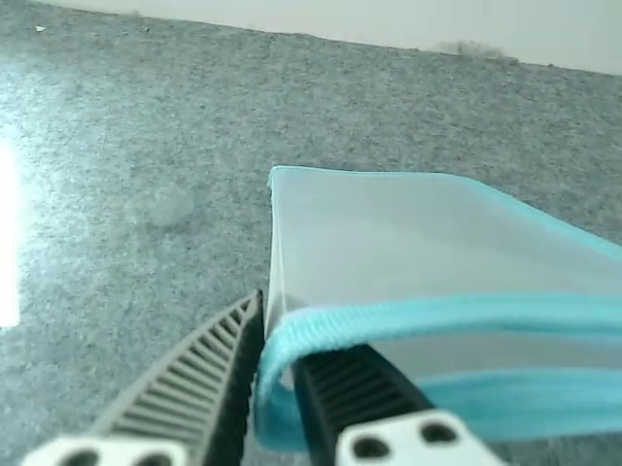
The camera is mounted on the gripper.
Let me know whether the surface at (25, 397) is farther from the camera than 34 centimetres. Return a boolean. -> False
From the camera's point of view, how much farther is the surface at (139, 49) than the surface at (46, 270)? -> Approximately 10.8 centimetres
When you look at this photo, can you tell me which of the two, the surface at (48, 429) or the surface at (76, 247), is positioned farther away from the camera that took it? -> The surface at (76, 247)
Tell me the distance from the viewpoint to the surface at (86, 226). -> Approximately 25.6 centimetres
